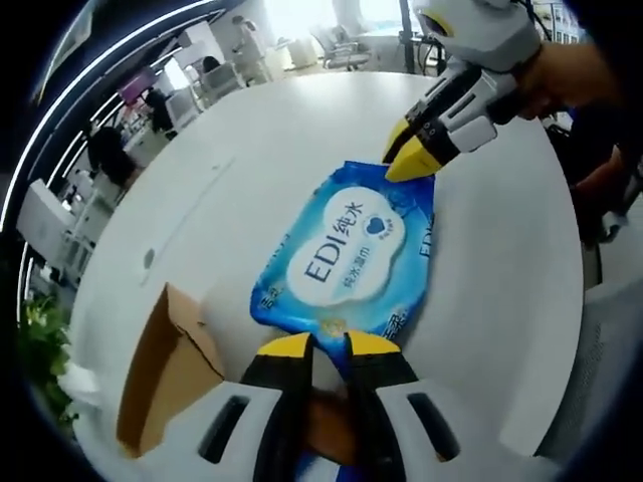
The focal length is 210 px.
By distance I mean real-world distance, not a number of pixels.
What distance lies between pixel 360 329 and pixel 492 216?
181 millimetres

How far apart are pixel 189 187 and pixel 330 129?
0.952 feet

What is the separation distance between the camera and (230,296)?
0.200 metres

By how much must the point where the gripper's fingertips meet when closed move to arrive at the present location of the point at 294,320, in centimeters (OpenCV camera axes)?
(-2.1, 0.5, 1.3)

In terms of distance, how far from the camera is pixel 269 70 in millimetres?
2583

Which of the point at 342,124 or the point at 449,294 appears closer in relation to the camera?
the point at 449,294

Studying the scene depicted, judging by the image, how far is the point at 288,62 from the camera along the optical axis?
3156mm

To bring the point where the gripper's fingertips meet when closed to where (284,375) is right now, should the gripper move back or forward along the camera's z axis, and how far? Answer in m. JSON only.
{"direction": "back", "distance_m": 0.056}

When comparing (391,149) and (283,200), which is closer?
(391,149)

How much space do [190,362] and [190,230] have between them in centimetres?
19.5

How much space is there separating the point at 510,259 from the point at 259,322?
0.231 metres

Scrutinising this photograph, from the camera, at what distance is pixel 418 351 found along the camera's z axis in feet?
0.451

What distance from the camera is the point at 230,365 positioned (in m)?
0.162

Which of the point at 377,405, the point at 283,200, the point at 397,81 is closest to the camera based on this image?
the point at 377,405

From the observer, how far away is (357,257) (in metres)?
0.152

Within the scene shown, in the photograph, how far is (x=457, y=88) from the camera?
4.31 inches

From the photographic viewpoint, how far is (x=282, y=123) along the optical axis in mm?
371

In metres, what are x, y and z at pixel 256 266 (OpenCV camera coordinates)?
(-0.076, 0.028, 0.212)

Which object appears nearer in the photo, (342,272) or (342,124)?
(342,272)

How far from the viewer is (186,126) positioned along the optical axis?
5.587ft

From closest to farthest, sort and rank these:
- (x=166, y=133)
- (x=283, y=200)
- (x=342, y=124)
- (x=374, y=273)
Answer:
(x=374, y=273)
(x=283, y=200)
(x=342, y=124)
(x=166, y=133)

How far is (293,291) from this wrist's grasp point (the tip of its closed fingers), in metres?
0.037

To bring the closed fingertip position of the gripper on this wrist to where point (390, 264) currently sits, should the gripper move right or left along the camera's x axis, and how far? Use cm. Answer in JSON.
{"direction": "right", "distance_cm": 4.6}

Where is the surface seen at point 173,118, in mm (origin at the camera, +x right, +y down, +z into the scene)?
(-1638, -1265, 1503)

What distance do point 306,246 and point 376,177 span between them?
9.0cm

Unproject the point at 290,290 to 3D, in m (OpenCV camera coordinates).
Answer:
(-0.028, 0.037, 0.151)

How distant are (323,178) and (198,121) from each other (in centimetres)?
76.7
